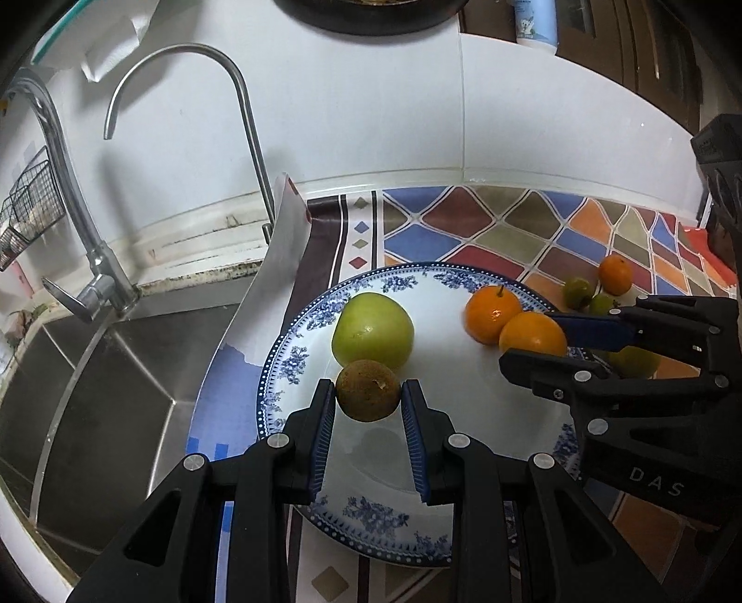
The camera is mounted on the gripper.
Can you estimate how wide the small brown fruit near [367, 386] actually is?
1) 0.026 metres 2) 0.012 metres
1)
checking depth order, the pale green round fruit near [374, 327] or the blue-and-white patterned china plate nearer the camera?
1) the blue-and-white patterned china plate 2) the pale green round fruit
1)
The small brown fruit near [367, 386] and the bright orange mandarin near [490, 306]: which of them is farther from the lens?
1) the bright orange mandarin 2) the small brown fruit
1)
